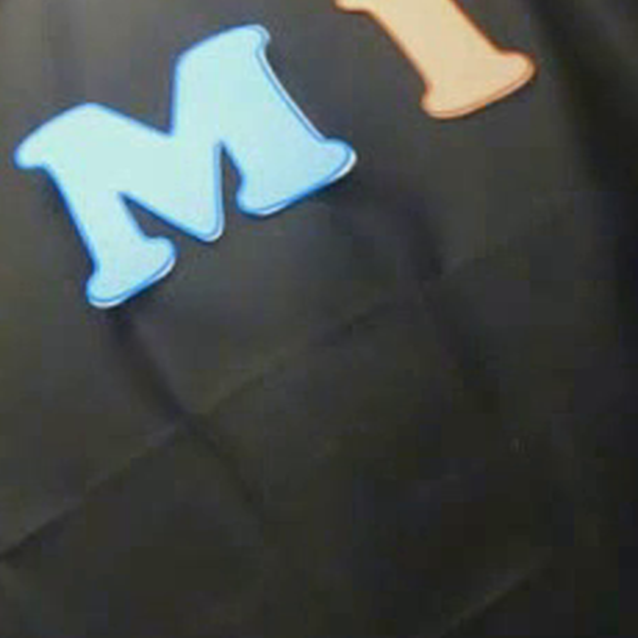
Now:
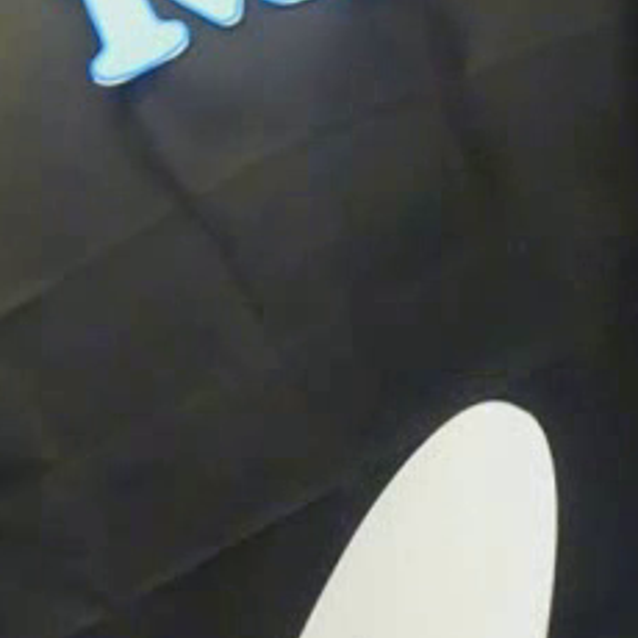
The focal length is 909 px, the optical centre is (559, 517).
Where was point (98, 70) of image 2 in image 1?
[93, 292]
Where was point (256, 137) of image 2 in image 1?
[251, 353]
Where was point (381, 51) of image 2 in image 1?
[362, 256]
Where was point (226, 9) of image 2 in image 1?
[207, 223]
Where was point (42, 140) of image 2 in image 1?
[49, 363]
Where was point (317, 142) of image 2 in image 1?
[308, 351]
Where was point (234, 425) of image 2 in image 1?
[255, 631]
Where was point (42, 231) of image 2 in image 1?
[57, 449]
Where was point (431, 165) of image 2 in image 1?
[419, 365]
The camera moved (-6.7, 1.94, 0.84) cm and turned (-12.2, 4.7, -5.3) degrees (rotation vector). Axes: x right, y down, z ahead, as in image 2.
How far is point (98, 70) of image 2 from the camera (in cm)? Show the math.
In image 1: (93, 292)
Lens distortion: too large to triangulate
Depth ≈ 76.5 cm
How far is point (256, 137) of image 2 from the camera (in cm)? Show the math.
In image 1: (251, 353)
Lens distortion: too large to triangulate
Depth ≈ 83.9 cm
